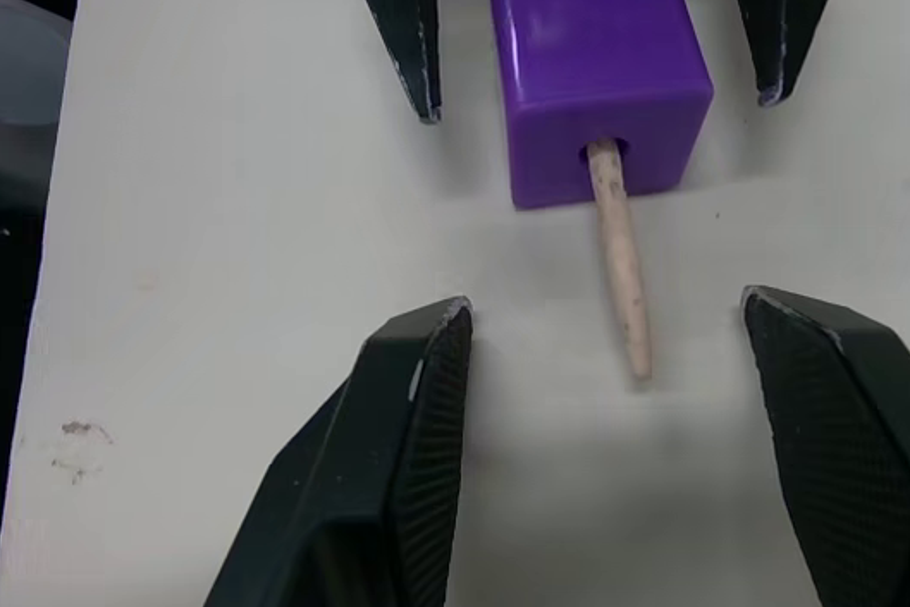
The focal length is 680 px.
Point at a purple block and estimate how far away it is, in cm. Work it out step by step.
Pixel: (601, 55)
Endpoints: (503, 83), (702, 62)
Apparent size = √((702 - 503)² + (83 - 62)²) = 200 px
Physical size ≈ 2.7 cm
Depth = focal length · physical size / apparent size = 680 · 2.7 / 200 = 9.2 cm
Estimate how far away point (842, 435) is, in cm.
7.7
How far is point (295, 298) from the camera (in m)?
0.104
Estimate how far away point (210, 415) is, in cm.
9.8
